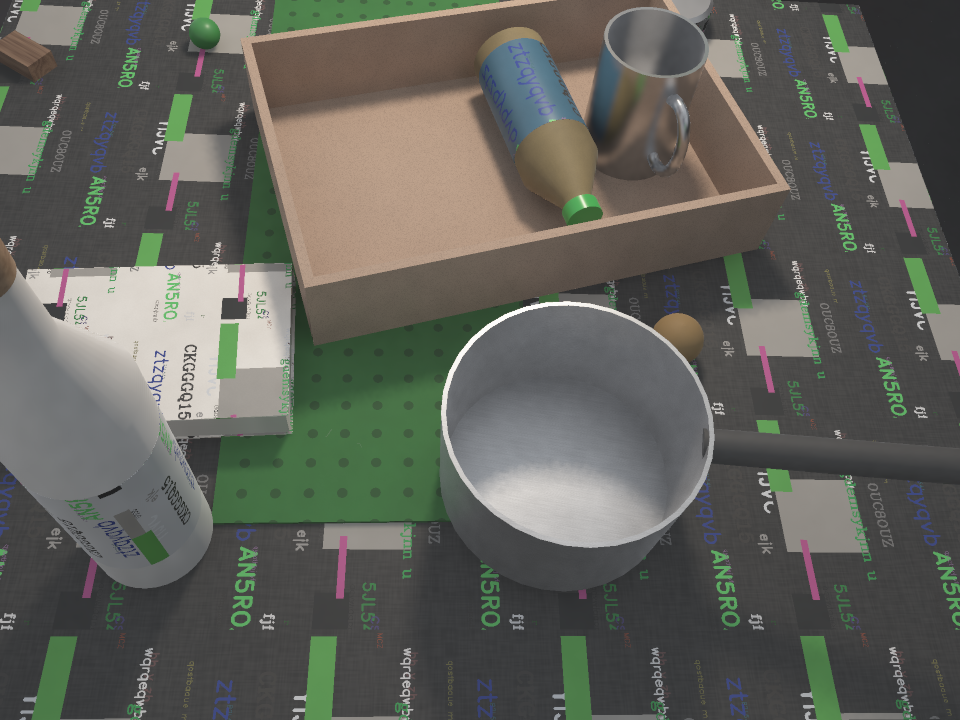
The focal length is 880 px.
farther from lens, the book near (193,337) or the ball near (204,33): The ball
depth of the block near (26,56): 777 mm
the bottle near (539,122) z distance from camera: 709 mm
